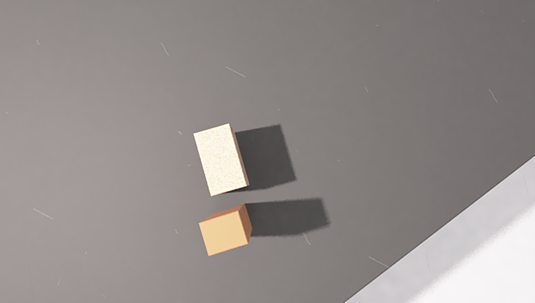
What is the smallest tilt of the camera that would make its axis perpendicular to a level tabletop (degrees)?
4
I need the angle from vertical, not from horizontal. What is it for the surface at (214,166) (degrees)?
90
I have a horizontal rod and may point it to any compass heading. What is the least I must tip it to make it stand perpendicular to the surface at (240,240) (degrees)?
90
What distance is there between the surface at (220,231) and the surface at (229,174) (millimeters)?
75
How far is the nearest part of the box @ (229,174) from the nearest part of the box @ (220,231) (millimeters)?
20
